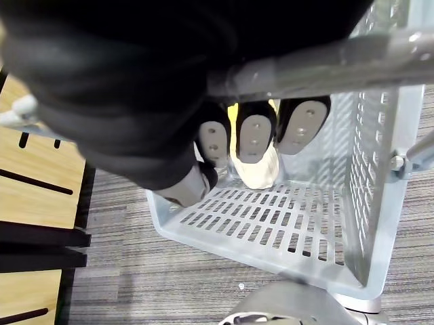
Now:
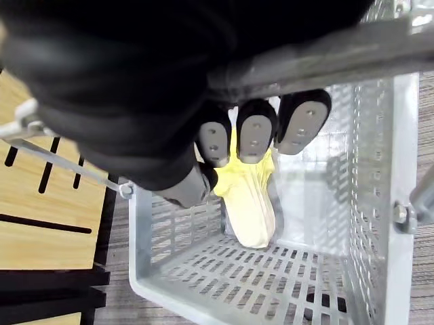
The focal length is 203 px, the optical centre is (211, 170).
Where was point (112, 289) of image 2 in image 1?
[93, 250]
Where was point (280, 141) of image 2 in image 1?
on the gripper
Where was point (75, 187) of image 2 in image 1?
[56, 146]
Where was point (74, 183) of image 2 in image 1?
[55, 144]
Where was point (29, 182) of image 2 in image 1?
[9, 135]
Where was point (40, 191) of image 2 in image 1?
[20, 145]
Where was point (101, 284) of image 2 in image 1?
[82, 245]
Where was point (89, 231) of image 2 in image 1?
[71, 192]
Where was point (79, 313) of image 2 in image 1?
[60, 271]
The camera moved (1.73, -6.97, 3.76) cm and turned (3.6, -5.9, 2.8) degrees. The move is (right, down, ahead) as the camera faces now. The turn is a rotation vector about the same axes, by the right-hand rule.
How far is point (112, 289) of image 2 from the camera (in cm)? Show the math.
In image 1: (93, 250)
Lens distortion: small
Without the rotation = (93, 250) rotated by (-3.6, 5.9, -2.8) degrees = (121, 266)
Parallax in y = 266 − 289 = -23 px
Pixels from centre = 266 − 170 = 96 px
Depth = (focal length × move down − pixels from centre × move ahead) / parallax = (203 × (-6.97) − 96 × 3.76) / (-23) = (-1414.91 − 360.96) / (-23) = -1775.87 / (-23) = 77.2 cm
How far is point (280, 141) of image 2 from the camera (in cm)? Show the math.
In image 1: it moves with the camera, so can't triangulate
Depth by eye ≈ 10.4 cm
